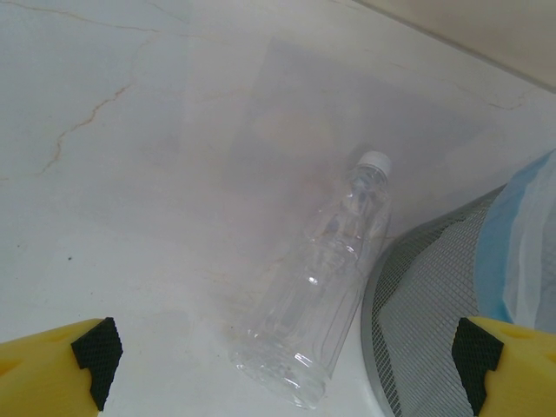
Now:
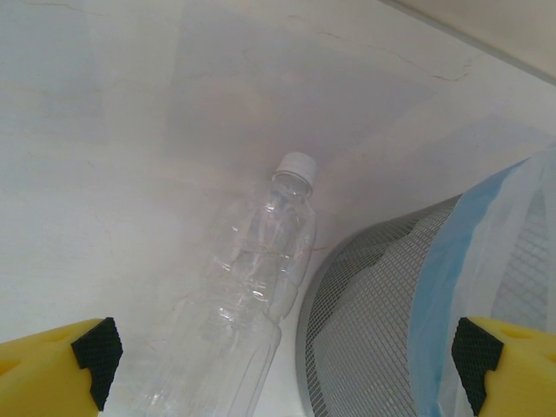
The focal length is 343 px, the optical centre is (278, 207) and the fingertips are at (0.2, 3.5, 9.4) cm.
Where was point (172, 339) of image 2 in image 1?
[266, 293]
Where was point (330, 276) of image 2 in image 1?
[393, 258]
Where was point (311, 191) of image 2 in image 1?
[386, 182]
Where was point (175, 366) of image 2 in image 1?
[269, 314]
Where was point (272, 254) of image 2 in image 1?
[358, 223]
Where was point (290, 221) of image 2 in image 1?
[371, 201]
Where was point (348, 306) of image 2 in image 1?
[413, 276]
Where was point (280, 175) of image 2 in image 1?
[361, 168]
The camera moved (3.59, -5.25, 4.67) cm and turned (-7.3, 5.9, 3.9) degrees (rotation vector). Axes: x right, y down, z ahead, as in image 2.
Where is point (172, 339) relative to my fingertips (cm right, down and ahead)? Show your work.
Same point in image 1: (266, 293)
Lens distortion: small
With the camera's turn undone = (266, 293) rotated by (7.3, -5.9, -3.9) degrees = (235, 250)
Parallax in y = 250 - 339 = -89 px
Pixels from centre = 250 - 207 = 43 px
Depth = (focal length * move down - pixels from centre * move ahead) / parallax = (343 * (-5.25) - 43 * 4.67) / (-89) = (-1800.75 - 200.81) / (-89) = -2001.56 / (-89) = 22.5 cm
Right of the camera = (x - centre x) * depth / focal length = (172 - 278) * 22.5 / 343 = -7.0 cm
Down from the camera = (y - centre y) * depth / focal length = (339 - 207) * 22.5 / 343 = 8.7 cm
From the fingertips = (right, down, depth) - fingertips = (-7.0, 8.7, 22.5) - (0.2, 3.5, 9.4) = (-7.2, 5.2, 13.1) cm
Between the fingers? no
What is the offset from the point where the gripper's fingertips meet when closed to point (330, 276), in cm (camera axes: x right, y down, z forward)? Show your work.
Same point in image 1: (393, 258)
Lens distortion: small
With the camera's turn undone = (393, 258) rotated by (7.3, -5.9, -3.9) degrees = (356, 207)
Parallax in y = 207 - 276 = -69 px
Pixels from centre = 207 - 207 = 0 px
Depth = (focal length * move down - pixels from centre * move ahead) / parallax = (343 * (-5.25) - 0 * 4.67) / (-69) = (-1800.75 - 0) / (-69) = -1800.75 / (-69) = 26.1 cm
Right of the camera = (x - centre x) * depth / focal length = (330 - 278) * 26.1 / 343 = 4.0 cm
Down from the camera = (y - centre y) * depth / focal length = (276 - 207) * 26.1 / 343 = 5.3 cm
From the fingertips = (right, down, depth) - fingertips = (4.0, 5.3, 26.1) - (0.2, 3.5, 9.4) = (3.8, 1.8, 16.7) cm
Between the fingers? no
